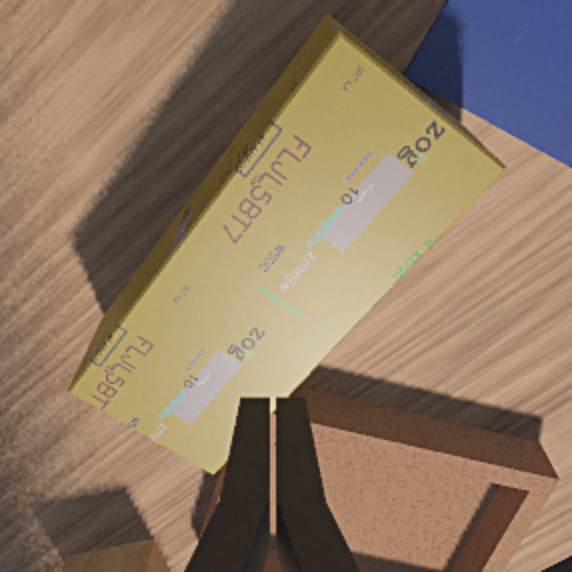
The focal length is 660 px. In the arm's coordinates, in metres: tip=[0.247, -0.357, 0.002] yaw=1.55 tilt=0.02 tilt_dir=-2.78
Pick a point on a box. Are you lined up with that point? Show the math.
Box: pixel (283, 247)
Where the gripper would land: (274, 273)
Error right in the picture ≈ 0.003 m
Error up in the picture ≈ 0.008 m
Picture right, in the arm's axes = (cos(yaw), sin(yaw)) = (cos(1.55), sin(1.55)) = (0.021, 1.000)
Picture up, in the arm's axes = (-sin(yaw), cos(yaw)) = (-1.000, 0.021)
Move = error right × picture right + error up × picture up = 0.003 × (0.021, 1.000) + 0.008 × (-1.000, 0.021) = (-0.008, 0.003) m
Target = tip + move = (0.247, -0.357) + (-0.008, 0.003) = (0.239, -0.354) m
Length of the move = √((-0.008)² + 0.003²) = 0.009 m
Lined up (within 0.02 m)? 0.009 < 0.02, so yes
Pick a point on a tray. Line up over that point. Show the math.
Tray: pixel (417, 513)
Where the gripper would land: (274, 273)
Error right in the picture ≈ 0.059 m
Error up in the picture ≈ -0.128 m
Picture right, in the arm's axes = (cos(yaw), sin(yaw)) = (cos(1.55), sin(1.55)) = (0.021, 1.000)
Picture up, in the arm's axes = (-sin(yaw), cos(yaw)) = (-1.000, 0.021)
Move = error right × picture right + error up × picture up = 0.059 × (0.021, 1.000) + (-0.128) × (-1.000, 0.021) = (0.129, 0.056) m
Target = tip + move = (0.247, -0.357) + (0.129, 0.056) = (0.376, -0.301) m
Length of the move = √(0.129² + 0.056²) = 0.141 m
Lined up before the move (within 0.02 m)? 0.141 ≥ 0.02, so no
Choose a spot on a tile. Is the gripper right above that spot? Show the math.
Tile: pixel (555, 17)
Where the gripper would land: (274, 273)
Error right in the picture ≈ 0.078 m
Error up in the picture ≈ 0.060 m
Picture right, in the arm's axes = (cos(yaw), sin(yaw)) = (cos(1.55), sin(1.55)) = (0.021, 1.000)
Picture up, in the arm's axes = (-sin(yaw), cos(yaw)) = (-1.000, 0.021)
Move = error right × picture right + error up × picture up = 0.078 × (0.021, 1.000) + 0.060 × (-1.000, 0.021) = (-0.058, 0.079) m
Target = tip + move = (0.247, -0.357) + (-0.058, 0.079) = (0.189, -0.278) m
Length of the move = √((-0.058)² + 0.079²) = 0.098 m
Lined up (within 0.02 m)? 0.098 ≥ 0.02, so no
